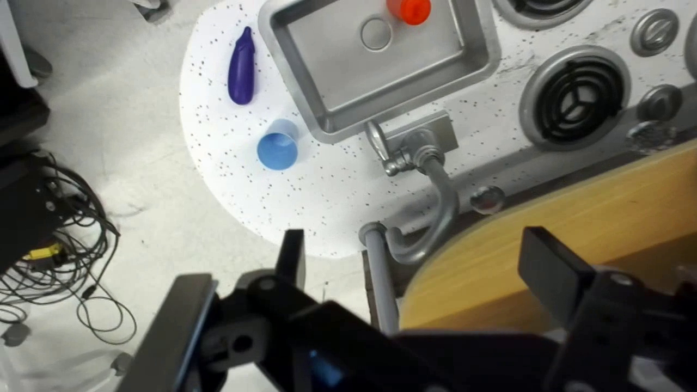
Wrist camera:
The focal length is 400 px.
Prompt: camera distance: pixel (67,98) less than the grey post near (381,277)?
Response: no

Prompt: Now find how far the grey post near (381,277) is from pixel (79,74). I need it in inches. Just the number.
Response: 38.5

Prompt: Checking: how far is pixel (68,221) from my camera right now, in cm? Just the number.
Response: 118.7

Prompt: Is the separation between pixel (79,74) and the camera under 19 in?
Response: no

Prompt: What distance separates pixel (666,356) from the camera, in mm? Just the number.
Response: 113

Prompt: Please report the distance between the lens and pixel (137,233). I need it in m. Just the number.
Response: 1.234

